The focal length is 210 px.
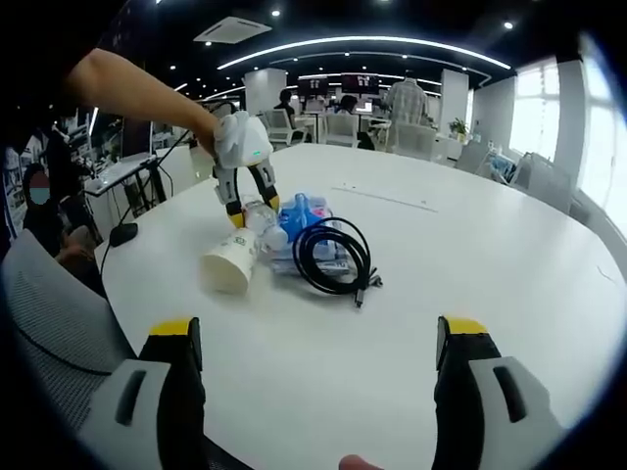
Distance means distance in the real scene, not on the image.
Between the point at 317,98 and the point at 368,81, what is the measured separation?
1.050m

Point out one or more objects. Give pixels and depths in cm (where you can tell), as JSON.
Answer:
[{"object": "bottle", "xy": [265, 223], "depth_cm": 32.2}, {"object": "round table", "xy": [470, 235], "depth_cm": 36.9}, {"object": "grey mesh chair", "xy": [59, 323]}, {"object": "cup", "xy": [232, 266], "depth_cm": 23.5}]

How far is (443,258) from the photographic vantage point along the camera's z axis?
1.036ft

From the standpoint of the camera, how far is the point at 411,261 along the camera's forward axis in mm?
312

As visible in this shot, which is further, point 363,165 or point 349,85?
point 349,85

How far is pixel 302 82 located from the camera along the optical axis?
3.050 meters

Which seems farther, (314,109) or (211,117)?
(314,109)

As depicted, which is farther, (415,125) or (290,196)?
(415,125)

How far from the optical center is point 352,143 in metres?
2.275

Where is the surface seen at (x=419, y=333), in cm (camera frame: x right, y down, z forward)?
(12.2, 12.2, 20.3)

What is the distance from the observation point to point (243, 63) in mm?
4038

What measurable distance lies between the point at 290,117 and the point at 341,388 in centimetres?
300.0

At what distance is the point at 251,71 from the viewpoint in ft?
14.251

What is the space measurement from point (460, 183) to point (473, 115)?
17.686 feet

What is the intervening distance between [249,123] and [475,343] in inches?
11.70

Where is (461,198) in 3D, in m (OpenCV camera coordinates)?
(0.461, -0.106, 0.538)

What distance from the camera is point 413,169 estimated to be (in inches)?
29.57

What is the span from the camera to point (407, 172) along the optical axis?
2.325 feet
